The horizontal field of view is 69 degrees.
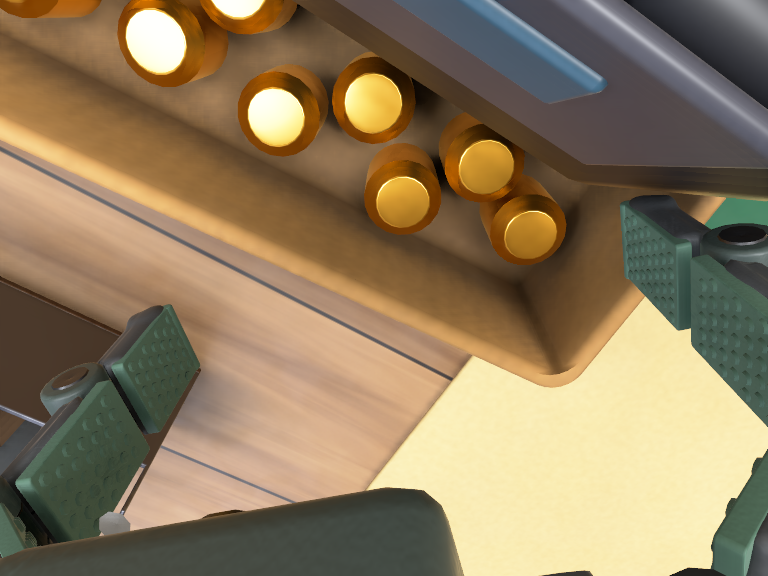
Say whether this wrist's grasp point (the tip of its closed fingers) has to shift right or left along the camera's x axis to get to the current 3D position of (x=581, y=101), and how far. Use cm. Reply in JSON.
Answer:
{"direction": "right", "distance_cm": 3.6}

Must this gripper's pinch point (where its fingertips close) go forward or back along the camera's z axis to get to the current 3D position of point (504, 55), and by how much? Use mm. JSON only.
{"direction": "back", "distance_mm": 71}

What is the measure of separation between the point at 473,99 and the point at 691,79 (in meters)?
0.093

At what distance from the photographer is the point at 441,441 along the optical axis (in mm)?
345

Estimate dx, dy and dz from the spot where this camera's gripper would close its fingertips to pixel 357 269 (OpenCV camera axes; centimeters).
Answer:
(-1.3, -0.7, 3.0)

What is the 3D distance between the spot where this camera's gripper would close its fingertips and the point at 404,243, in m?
0.080

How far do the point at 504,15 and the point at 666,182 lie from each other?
3.04 inches

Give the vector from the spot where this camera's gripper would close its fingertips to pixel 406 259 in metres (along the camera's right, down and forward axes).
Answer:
(0.007, -0.012, 0.062)

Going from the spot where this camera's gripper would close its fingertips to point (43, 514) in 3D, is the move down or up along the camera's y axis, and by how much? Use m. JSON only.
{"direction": "down", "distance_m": 0.046}

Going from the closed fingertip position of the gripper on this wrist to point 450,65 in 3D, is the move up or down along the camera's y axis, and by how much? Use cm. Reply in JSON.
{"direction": "up", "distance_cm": 5.4}

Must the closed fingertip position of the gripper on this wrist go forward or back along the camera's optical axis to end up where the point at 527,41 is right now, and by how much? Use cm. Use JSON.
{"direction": "back", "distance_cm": 8.1}

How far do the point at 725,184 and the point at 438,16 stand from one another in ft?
0.239

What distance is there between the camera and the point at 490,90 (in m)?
0.136

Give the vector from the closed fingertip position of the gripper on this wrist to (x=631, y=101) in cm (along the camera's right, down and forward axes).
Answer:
(4.0, -3.3, -7.6)

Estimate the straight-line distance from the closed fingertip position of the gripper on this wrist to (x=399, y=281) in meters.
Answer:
0.039

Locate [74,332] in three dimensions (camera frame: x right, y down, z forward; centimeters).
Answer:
(-16.6, 2.4, 29.8)

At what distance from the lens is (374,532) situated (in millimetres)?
30

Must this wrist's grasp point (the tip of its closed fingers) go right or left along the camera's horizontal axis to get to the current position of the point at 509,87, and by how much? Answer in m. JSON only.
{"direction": "right", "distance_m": 0.026}

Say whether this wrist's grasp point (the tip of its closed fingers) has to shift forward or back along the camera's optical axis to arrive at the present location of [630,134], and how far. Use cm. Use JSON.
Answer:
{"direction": "back", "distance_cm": 6.1}

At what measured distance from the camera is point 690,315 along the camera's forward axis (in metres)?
0.136
